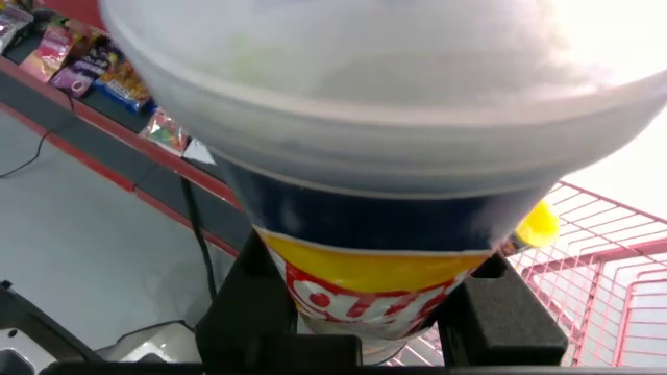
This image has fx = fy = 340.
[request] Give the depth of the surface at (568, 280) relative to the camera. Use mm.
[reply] 678 mm
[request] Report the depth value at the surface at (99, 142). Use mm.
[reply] 1282 mm
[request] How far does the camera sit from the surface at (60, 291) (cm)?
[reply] 114.2 cm
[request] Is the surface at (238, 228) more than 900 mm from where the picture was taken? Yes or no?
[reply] yes
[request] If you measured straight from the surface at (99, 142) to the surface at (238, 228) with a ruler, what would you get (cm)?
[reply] 65.6 cm
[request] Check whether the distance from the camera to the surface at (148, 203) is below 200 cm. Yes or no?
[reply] yes
